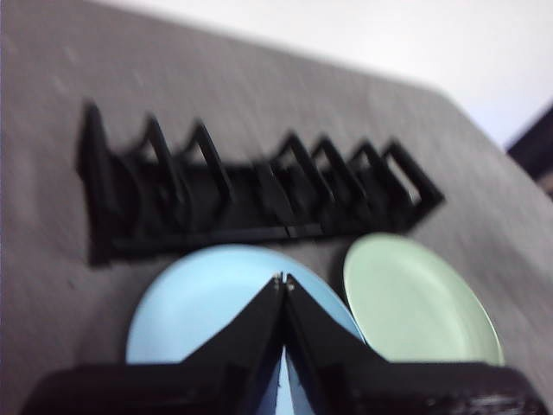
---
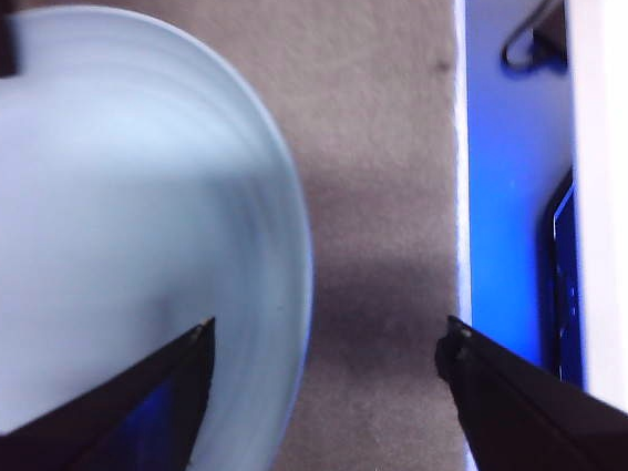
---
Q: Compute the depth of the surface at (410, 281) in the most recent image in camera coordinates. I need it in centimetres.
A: 25.2 centimeters
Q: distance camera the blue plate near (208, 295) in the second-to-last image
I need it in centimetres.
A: 34.4 centimeters
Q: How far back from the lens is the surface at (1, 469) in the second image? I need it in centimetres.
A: 5.9 centimeters
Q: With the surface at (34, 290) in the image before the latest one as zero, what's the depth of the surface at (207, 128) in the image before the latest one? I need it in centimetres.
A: 22.3 centimeters
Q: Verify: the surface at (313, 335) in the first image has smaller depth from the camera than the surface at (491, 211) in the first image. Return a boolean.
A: True
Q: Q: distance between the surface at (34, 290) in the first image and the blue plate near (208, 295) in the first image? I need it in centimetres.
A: 13.0 centimeters
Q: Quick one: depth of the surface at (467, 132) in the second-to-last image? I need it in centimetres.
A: 95.9 centimeters
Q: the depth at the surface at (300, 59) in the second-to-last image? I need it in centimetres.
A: 80.6 centimeters
